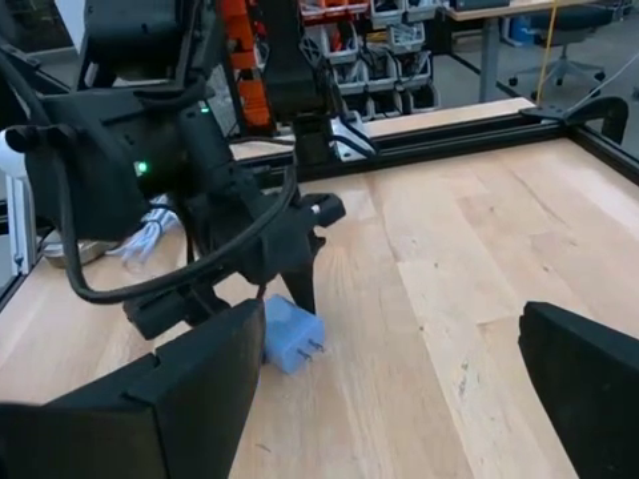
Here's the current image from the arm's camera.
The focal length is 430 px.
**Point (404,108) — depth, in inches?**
88.7 inches or so.

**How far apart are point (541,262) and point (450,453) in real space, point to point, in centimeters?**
Estimated: 21.4 centimeters.

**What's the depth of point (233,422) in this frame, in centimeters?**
It's roughly 8.7 centimeters from the lens.

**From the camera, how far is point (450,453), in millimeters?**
268 millimeters.

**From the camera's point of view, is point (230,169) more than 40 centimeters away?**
no

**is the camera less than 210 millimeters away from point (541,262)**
no

